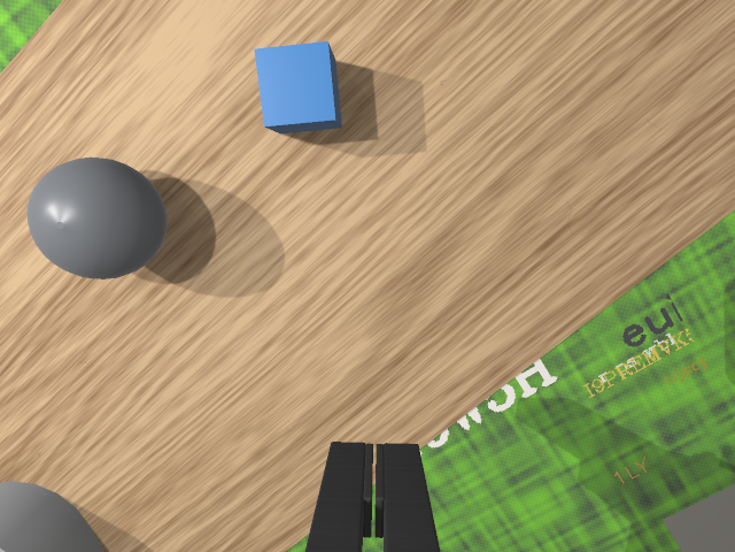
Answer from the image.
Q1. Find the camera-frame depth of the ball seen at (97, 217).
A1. 19 cm

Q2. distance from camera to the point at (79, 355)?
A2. 26 cm

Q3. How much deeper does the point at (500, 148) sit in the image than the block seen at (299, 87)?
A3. 3 cm

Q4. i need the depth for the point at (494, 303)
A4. 25 cm

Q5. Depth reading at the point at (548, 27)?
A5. 22 cm

